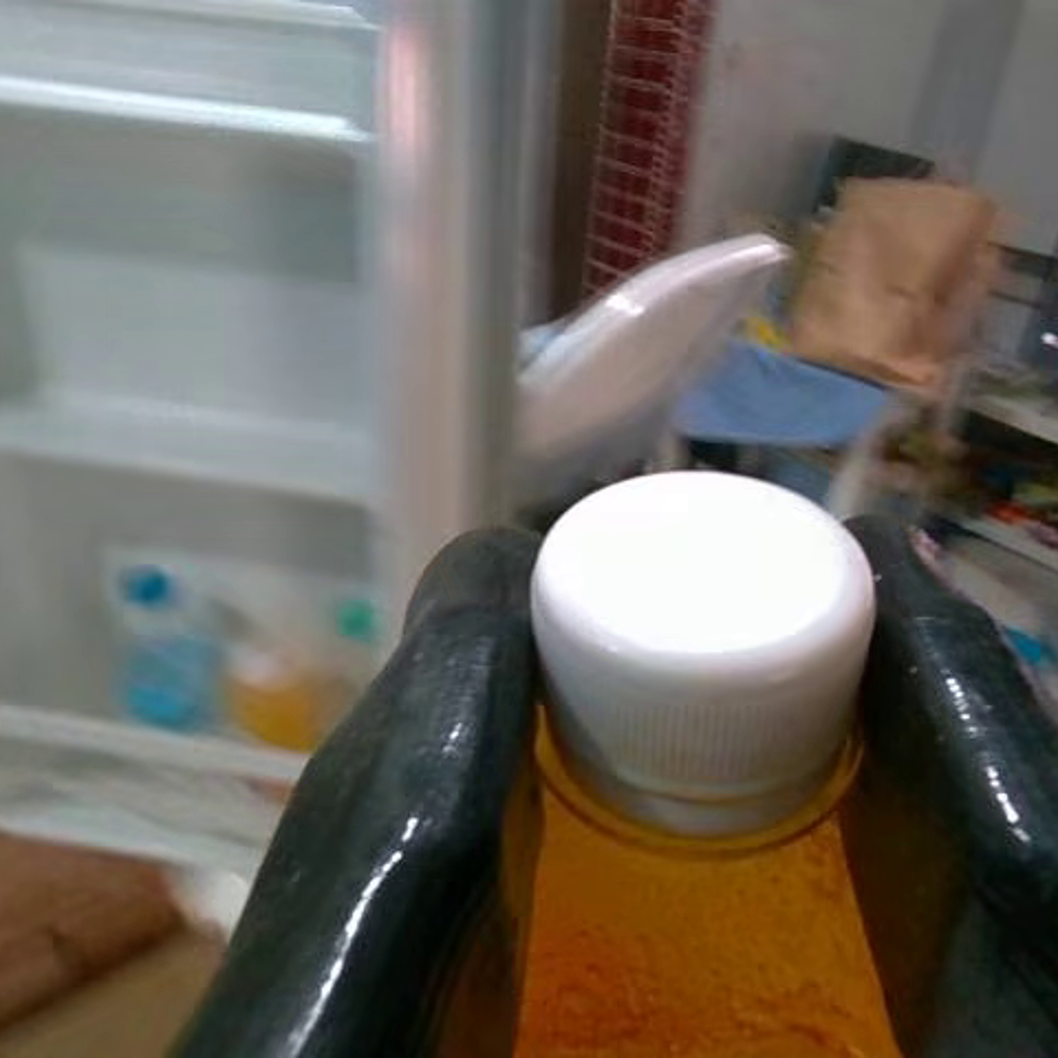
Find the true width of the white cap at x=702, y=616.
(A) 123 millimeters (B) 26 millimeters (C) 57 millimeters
(B)
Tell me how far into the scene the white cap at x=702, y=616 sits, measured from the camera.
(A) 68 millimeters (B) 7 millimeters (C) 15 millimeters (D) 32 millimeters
(A)
